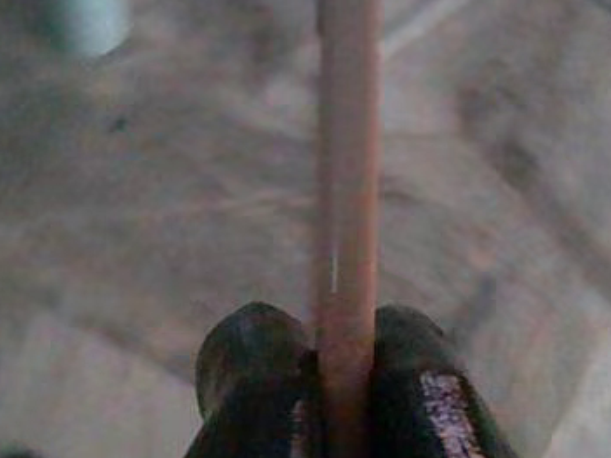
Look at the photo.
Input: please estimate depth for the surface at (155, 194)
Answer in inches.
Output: I'd say 29.0 inches.
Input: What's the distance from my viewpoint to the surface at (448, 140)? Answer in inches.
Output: 33.0 inches or so.
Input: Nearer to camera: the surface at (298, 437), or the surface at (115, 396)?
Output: The surface at (298, 437), by the look of it.
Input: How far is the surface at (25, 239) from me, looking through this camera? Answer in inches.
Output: Maybe 27.3 inches.
